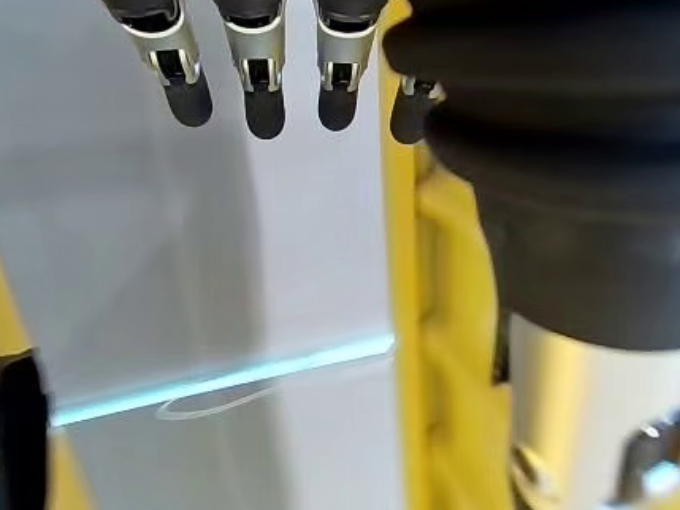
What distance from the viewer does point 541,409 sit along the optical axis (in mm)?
75

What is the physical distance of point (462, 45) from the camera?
59mm

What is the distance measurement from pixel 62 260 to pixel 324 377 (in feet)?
1.789

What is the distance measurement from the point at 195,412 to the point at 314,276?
1.190 ft

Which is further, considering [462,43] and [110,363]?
[110,363]

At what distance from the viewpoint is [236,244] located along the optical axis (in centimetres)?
87.5

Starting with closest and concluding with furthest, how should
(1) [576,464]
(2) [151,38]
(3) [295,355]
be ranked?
(1) [576,464] → (2) [151,38] → (3) [295,355]

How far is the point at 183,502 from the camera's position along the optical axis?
1.030m

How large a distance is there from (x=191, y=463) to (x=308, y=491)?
0.905 ft

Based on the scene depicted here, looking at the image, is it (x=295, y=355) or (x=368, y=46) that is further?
(x=295, y=355)

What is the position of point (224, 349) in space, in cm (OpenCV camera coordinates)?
(-22.5, 18.3, 94.8)

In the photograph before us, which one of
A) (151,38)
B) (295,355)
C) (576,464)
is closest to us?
(576,464)

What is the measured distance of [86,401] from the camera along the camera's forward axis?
2.982 ft

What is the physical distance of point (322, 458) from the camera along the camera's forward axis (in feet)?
3.576

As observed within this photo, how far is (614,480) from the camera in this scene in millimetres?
77

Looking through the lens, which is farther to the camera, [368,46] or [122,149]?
[122,149]

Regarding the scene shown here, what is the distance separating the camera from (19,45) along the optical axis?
26.52 inches

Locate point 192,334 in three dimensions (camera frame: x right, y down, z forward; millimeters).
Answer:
(-280, 152, 919)

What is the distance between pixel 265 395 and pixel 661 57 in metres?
1.014

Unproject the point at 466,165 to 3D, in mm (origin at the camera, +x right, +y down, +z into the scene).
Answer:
(16, -12, 66)

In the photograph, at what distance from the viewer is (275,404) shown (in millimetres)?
1012

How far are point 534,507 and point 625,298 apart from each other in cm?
4.1

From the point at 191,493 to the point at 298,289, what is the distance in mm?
502
